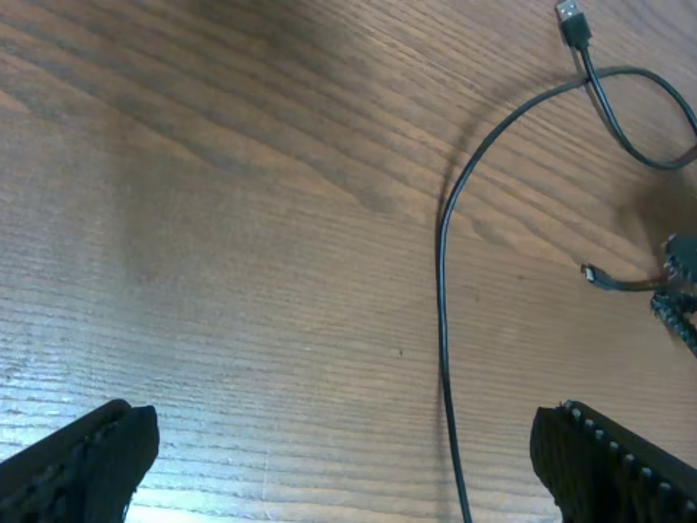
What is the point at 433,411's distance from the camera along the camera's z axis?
29.2 centimetres

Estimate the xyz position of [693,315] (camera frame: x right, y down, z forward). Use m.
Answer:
(0.281, 0.044, 0.381)

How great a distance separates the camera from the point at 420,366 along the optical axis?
0.287 m

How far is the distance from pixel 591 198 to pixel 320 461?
0.862 ft

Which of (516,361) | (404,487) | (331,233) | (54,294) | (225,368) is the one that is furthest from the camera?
(516,361)

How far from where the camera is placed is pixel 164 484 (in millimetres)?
227

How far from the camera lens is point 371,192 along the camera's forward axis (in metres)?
0.269

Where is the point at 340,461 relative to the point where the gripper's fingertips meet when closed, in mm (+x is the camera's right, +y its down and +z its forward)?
(-3, 79, 171)

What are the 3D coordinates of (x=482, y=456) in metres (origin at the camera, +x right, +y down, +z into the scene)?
(0.088, 0.129, 0.309)

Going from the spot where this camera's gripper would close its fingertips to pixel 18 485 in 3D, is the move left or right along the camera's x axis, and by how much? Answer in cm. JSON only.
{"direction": "left", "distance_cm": 4.3}

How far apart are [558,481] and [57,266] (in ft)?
0.682

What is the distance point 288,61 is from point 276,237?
0.092m

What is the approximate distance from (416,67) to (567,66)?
12.7cm

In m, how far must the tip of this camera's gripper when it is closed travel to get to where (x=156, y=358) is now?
0.158

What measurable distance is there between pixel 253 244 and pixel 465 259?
0.135 metres

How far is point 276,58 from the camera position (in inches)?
9.59

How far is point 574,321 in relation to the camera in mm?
341

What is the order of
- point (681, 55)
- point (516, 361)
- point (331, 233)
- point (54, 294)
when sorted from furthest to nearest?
1. point (681, 55)
2. point (516, 361)
3. point (331, 233)
4. point (54, 294)

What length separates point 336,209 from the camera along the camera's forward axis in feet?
0.854

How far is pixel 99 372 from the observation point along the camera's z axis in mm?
214

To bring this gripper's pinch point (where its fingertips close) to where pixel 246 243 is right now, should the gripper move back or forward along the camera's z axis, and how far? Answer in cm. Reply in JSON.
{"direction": "forward", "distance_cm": 14.5}

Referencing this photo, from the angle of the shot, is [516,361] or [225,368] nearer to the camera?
[225,368]

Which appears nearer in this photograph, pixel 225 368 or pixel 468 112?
pixel 225 368

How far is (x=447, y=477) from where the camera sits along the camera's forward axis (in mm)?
298

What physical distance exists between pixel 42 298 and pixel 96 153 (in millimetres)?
68

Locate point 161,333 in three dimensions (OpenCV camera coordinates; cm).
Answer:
(-8.9, 3.4, 22.5)

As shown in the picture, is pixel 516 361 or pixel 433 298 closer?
pixel 433 298
